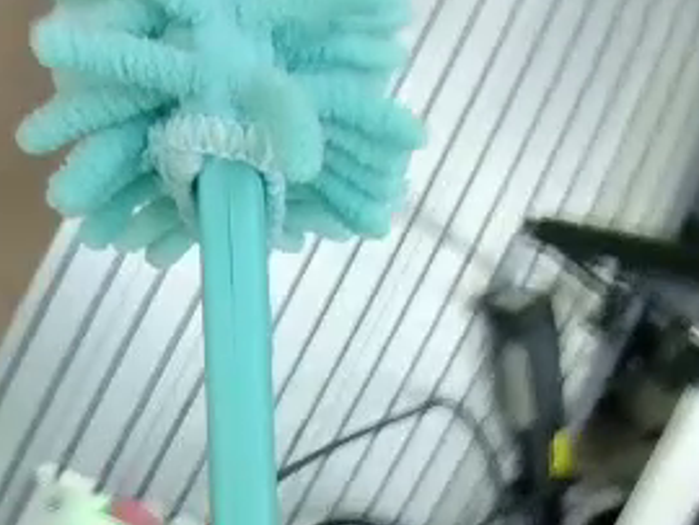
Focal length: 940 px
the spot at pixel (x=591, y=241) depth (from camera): 22 inches.
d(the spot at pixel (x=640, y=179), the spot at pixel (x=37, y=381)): 20 inches.
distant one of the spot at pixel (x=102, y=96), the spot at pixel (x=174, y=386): The spot at pixel (x=174, y=386).
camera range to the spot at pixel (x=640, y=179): 31 inches.
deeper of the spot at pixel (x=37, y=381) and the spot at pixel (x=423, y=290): The spot at pixel (x=423, y=290).
